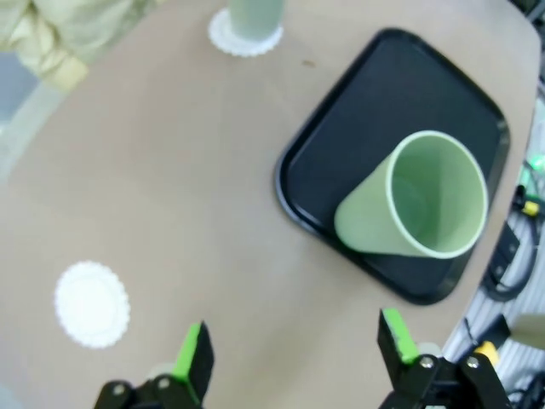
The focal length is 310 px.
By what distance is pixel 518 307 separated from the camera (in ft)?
1.64

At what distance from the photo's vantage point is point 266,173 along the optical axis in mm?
340

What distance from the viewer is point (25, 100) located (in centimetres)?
120.2

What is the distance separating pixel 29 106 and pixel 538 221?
6.855 ft

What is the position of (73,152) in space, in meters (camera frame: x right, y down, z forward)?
(-0.248, -0.072, 0.325)

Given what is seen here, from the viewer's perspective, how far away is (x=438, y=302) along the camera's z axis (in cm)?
33.6

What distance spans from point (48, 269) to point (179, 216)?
0.18 m

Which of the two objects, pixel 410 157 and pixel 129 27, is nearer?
pixel 410 157

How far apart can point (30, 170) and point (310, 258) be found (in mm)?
376

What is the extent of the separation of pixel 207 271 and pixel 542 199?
68.5 cm

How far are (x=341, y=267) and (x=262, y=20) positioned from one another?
0.30m

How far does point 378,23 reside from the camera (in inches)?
15.25

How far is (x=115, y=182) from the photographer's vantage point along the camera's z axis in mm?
324

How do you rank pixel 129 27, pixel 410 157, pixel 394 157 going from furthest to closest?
pixel 129 27
pixel 410 157
pixel 394 157

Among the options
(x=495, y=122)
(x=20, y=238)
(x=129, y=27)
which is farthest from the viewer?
(x=129, y=27)

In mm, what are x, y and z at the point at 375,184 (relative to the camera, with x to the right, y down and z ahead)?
(72, -18, 212)

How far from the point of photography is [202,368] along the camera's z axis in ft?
0.39

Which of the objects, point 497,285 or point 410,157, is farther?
point 497,285

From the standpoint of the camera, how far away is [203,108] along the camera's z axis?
1.130 ft

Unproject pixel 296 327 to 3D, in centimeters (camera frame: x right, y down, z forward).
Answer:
(2.5, 12.7, 32.0)

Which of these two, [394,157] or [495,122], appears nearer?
[394,157]

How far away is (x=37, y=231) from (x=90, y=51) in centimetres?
38.1

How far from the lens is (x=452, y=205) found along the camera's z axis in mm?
228
